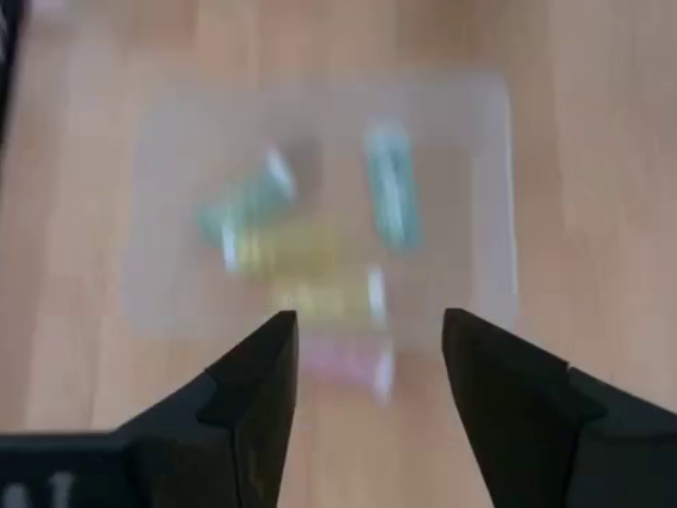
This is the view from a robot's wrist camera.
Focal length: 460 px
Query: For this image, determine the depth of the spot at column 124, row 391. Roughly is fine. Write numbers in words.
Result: Eleven inches.
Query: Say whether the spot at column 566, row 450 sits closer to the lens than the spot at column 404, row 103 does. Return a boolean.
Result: True
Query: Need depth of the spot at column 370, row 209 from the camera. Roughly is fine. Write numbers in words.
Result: Eleven inches.
